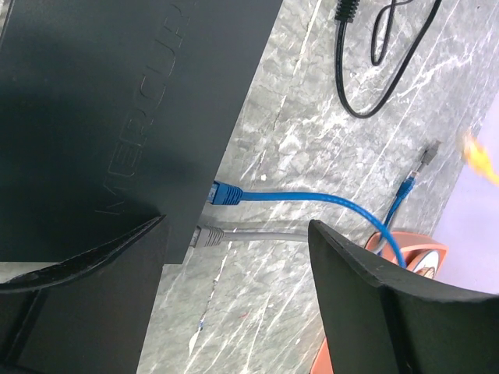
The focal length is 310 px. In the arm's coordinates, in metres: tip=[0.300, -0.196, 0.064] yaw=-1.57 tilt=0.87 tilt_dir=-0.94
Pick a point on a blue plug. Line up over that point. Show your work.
Blue plug: pixel (225, 193)
Where the gripper would land: (204, 206)
Error right in the picture ≈ 0.021 m
Error up in the picture ≈ -0.001 m
Picture right, in the arm's axes = (cos(yaw), sin(yaw)) = (cos(-1.57), sin(-1.57)) = (0.001, -1.000)
Picture up, in the arm's axes = (-sin(yaw), cos(yaw)) = (1.000, 0.001)
Move = error right × picture right + error up × picture up = 0.021 × (0.001, -1.000) + (-0.001) × (1.000, 0.001) = (-0.001, -0.021) m
New position = tip + move = (0.300, -0.196) + (-0.001, -0.021) = (0.299, -0.217) m
Length of the move = √((-0.001)² + (-0.021)²) = 0.021 m
Lined up already (within 0.02 m)? 0.021 ≥ 0.02, so no
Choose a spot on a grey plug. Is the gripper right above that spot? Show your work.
Grey plug: pixel (207, 236)
Where the gripper would land: (204, 206)
Error right in the picture ≈ 0.007 m
Error up in the picture ≈ -0.027 m
Picture right, in the arm's axes = (cos(yaw), sin(yaw)) = (cos(-1.57), sin(-1.57)) = (0.001, -1.000)
Picture up, in the arm's axes = (-sin(yaw), cos(yaw)) = (1.000, 0.001)
Move = error right × picture right + error up × picture up = 0.007 × (0.001, -1.000) + (-0.027) × (1.000, 0.001) = (-0.027, -0.007) m
New position = tip + move = (0.300, -0.196) + (-0.027, -0.007) = (0.273, -0.203) m
Length of the move = √((-0.027)² + (-0.007)²) = 0.028 m
Lined up (within 0.02 m)? 0.028 ≥ 0.02, so no
